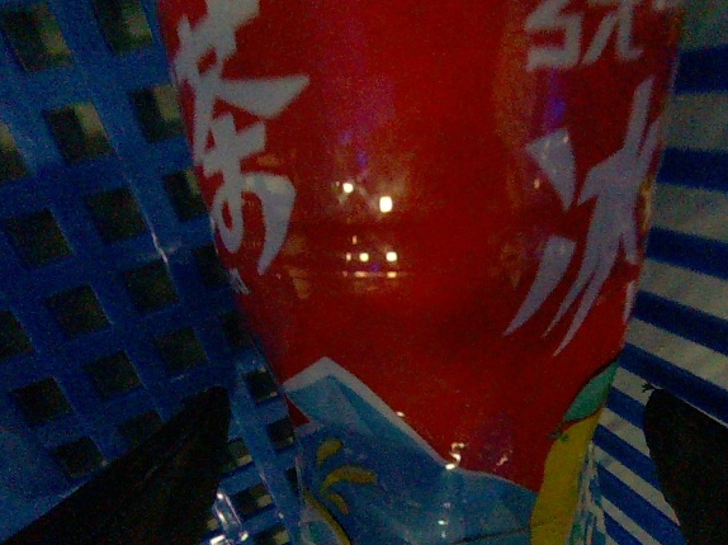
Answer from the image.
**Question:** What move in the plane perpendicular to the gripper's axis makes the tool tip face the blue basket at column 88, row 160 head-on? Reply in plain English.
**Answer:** Slide 5.7 centimetres left and 4.8 centimetres up.

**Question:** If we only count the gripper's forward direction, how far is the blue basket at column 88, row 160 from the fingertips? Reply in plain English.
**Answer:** Looks like 0.6 centimetres.

